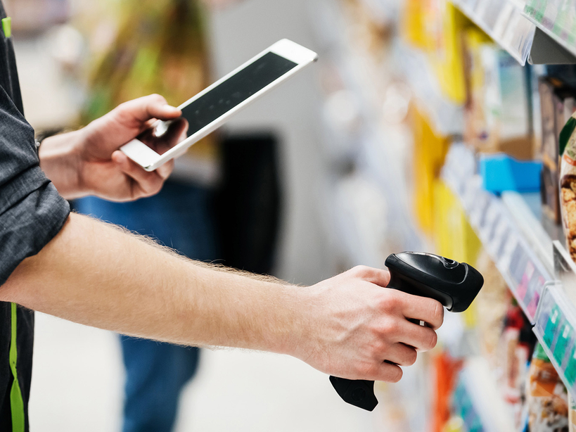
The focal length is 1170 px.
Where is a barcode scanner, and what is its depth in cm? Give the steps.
Location: (423, 284)
Endpoints: (343, 399), (450, 259)
Span in the image = sqrt((450 - 343)**2 + (399 - 259)**2) = 176 px
True span ~ 16.4 cm
Distance from the camera = focal length * true span / span in the image = 1170 * 16.4 / 176 = 109.0 cm
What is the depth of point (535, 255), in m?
1.125
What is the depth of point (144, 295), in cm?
106.4
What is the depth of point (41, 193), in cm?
102.0
